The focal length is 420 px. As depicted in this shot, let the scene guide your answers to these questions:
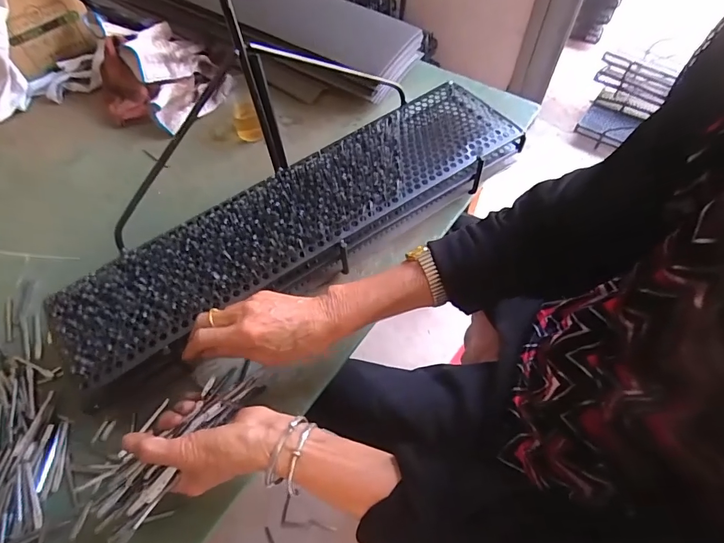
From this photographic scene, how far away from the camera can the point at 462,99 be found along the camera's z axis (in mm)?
589

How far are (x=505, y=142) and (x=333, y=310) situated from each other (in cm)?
33.7

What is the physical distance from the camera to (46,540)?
392 millimetres

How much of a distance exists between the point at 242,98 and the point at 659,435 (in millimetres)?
680

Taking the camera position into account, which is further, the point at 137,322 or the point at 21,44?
the point at 21,44

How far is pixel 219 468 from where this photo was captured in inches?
13.92

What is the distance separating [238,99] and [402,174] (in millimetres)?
336

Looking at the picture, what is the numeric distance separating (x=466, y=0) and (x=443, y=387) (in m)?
1.336

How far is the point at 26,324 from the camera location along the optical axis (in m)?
0.520

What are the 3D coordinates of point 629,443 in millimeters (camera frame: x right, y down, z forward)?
(176, 113, 275)

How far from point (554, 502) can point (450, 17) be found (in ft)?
4.799

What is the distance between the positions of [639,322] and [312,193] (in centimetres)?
34.9

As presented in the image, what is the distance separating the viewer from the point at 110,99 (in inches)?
27.93

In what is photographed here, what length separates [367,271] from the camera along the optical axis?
54.2 cm

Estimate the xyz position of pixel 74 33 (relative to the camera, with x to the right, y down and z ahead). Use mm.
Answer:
(-511, -423, 743)

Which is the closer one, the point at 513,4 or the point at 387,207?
the point at 387,207

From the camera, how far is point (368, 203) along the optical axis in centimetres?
49.2

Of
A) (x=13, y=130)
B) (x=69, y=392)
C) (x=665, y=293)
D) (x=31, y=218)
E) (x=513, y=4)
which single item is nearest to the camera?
(x=665, y=293)

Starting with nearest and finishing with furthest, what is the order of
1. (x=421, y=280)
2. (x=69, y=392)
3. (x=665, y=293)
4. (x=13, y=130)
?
(x=665, y=293) → (x=421, y=280) → (x=69, y=392) → (x=13, y=130)

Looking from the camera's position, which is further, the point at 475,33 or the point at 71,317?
the point at 475,33

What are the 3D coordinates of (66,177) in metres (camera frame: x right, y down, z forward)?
(-0.462, -0.147, 0.652)

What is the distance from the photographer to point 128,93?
0.706 metres

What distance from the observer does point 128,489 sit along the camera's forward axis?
14.12 inches
